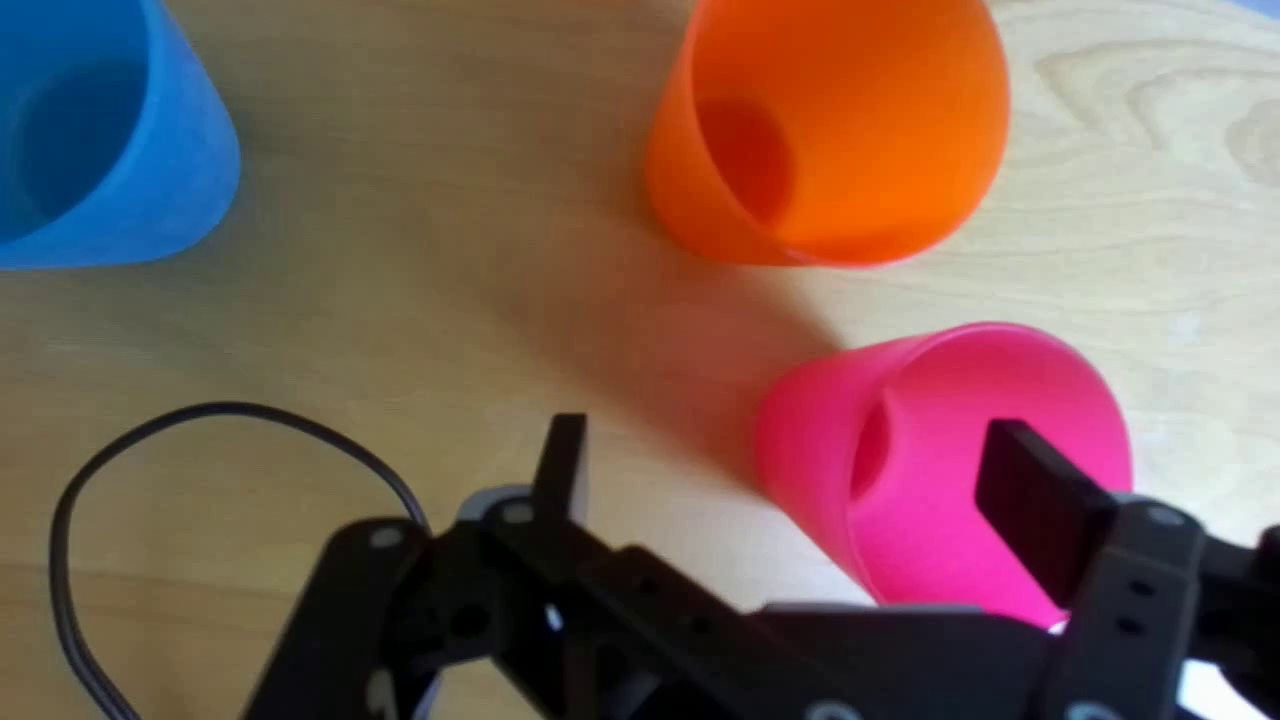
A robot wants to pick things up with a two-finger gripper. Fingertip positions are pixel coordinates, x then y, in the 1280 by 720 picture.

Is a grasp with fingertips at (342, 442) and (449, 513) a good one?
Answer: No

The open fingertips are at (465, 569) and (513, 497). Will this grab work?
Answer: No

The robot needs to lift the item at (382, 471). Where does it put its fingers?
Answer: [[347, 496], [417, 443]]

